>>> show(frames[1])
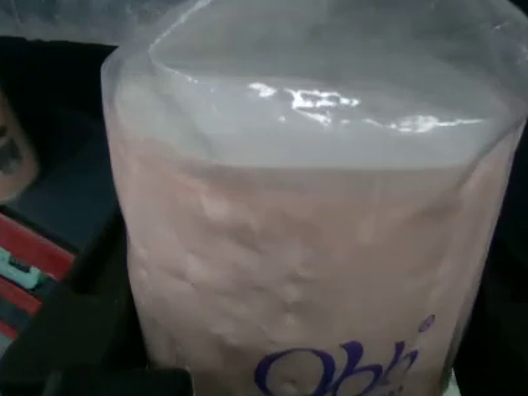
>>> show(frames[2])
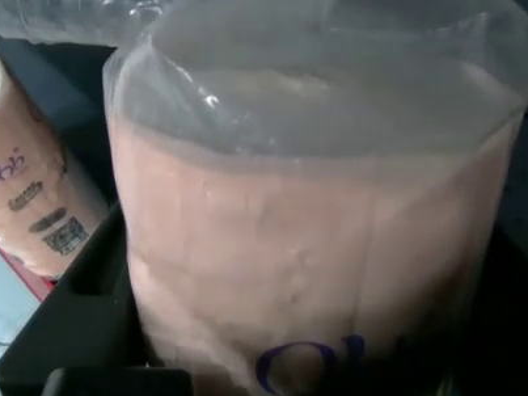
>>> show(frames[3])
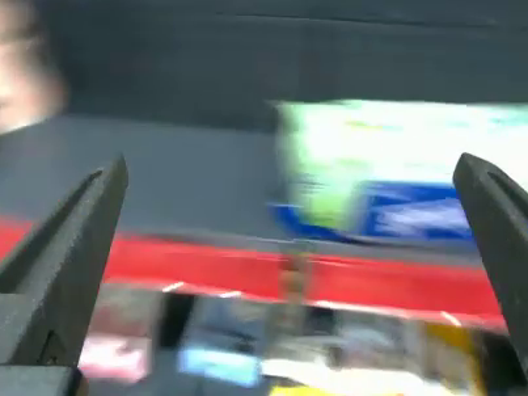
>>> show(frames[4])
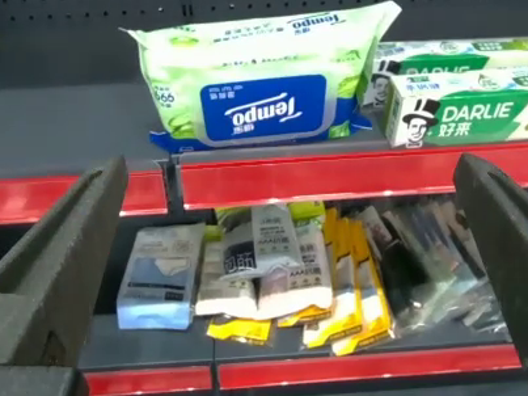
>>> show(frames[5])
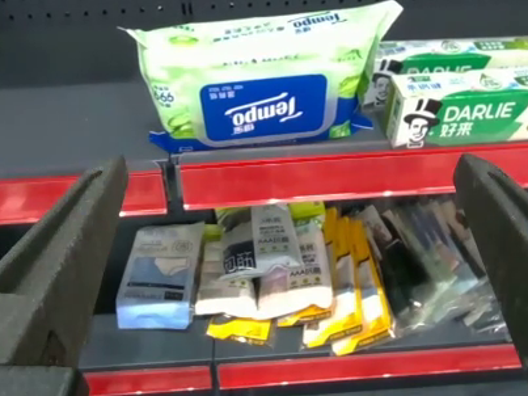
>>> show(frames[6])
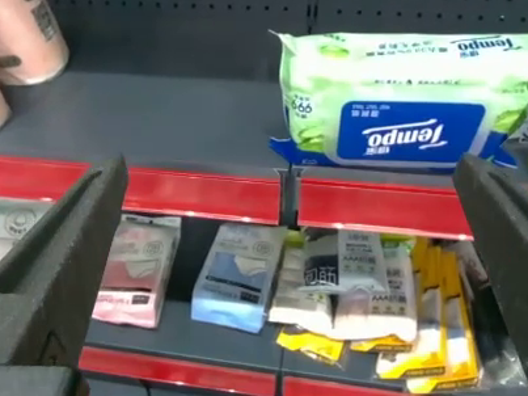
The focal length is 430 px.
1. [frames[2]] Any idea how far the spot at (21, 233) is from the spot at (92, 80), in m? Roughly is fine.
0.26
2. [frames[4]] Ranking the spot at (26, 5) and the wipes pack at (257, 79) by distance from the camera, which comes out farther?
spot at (26, 5)
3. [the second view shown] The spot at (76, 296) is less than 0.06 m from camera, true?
no
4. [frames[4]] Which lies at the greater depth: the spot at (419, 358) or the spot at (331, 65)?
spot at (419, 358)
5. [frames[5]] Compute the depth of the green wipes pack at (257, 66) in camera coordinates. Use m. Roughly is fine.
0.31
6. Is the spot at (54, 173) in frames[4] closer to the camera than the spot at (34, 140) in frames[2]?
no
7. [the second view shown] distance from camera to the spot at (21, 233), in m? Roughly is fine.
0.27
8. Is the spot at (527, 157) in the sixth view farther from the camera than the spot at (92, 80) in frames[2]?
no
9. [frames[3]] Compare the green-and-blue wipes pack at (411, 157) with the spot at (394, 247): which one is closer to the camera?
green-and-blue wipes pack at (411, 157)
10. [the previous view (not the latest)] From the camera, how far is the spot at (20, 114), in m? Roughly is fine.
0.42
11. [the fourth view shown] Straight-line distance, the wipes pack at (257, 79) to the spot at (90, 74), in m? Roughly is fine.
0.25
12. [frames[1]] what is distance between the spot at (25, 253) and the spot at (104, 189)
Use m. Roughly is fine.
0.09
